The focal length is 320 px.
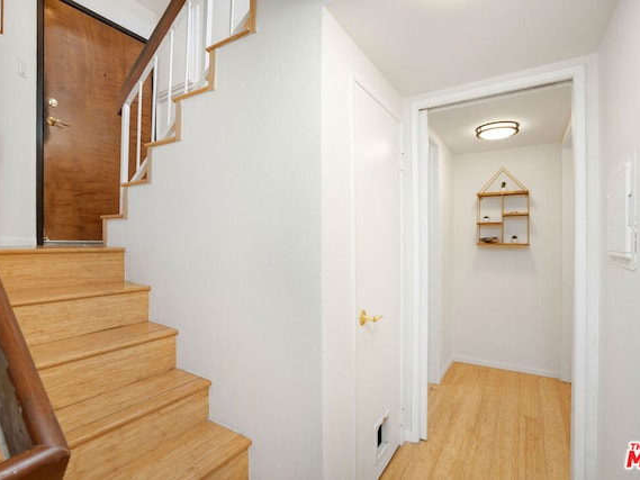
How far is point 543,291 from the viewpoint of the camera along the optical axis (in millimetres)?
3281

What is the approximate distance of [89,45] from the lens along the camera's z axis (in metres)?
2.77

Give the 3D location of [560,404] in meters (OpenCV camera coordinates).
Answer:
(2.00, 1.37, 2.65)

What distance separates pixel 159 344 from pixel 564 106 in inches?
125

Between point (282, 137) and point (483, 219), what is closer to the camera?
point (282, 137)

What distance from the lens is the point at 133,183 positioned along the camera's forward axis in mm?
2089

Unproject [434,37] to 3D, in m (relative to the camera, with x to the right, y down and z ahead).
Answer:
(0.54, -0.95, 1.49)

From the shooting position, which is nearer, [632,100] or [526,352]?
[632,100]

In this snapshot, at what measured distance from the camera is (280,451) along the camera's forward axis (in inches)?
55.1

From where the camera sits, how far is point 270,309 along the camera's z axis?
4.68 ft

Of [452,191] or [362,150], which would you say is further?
[452,191]

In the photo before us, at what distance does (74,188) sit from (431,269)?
331 centimetres

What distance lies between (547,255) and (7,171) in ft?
15.6

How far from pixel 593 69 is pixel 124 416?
2.67 m

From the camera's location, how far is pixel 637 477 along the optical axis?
102 centimetres

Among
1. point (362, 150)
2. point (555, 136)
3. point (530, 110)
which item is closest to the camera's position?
point (362, 150)

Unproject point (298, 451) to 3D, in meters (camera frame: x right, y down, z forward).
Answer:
(-0.09, 0.89, 1.34)

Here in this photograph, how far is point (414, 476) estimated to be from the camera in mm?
1819

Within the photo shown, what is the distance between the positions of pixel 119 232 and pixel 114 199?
1025mm

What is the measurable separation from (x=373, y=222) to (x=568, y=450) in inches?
78.1

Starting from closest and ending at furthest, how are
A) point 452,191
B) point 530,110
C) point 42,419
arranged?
point 42,419
point 530,110
point 452,191

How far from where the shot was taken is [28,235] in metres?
2.41

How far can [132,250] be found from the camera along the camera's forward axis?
2.11 meters
